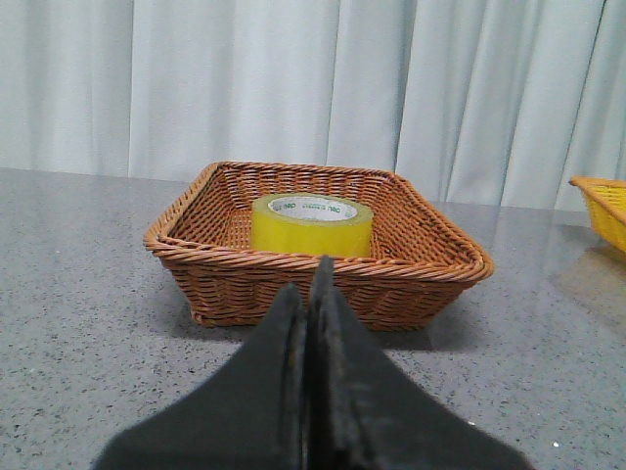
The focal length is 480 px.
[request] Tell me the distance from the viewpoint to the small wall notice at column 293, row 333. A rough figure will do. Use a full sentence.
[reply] This image doesn't seem to have a small wall notice in it.
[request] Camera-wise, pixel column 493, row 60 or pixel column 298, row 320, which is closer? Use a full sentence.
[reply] Of pixel column 493, row 60 and pixel column 298, row 320, the lower depth value goes to pixel column 298, row 320.
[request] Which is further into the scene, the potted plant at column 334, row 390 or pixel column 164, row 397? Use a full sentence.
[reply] I can't answer that: there isn't a potted plant in the photo.
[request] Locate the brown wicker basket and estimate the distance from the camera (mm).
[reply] column 245, row 278, 313 millimeters
